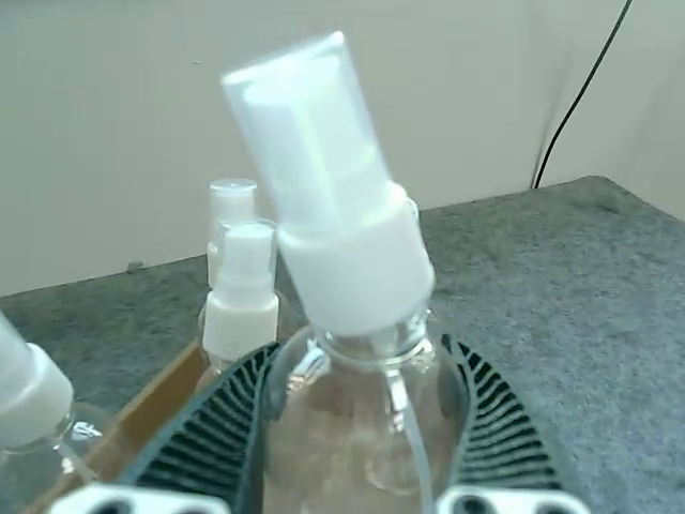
Point x=502, y=247 and point x=75, y=261: distance, in inches?
13.6 in.
Which is nearer to the camera, would you say: point x=502, y=247 or point x=60, y=63?
Point x=60, y=63.
What depth would a depth sensor at the camera report for point x=668, y=489, in inches?
8.4 in.
So how far is point x=4, y=233 from point x=624, y=352, in inches?
17.1 in.
Please report the distance between the lens and point x=624, y=352. (in inches)
11.5 in.
Give the depth of point x=4, y=233 relative to the camera. (in inches)
14.2 in.
At what distance from the camera does point x=197, y=46 appear, in inches?
13.5 in.
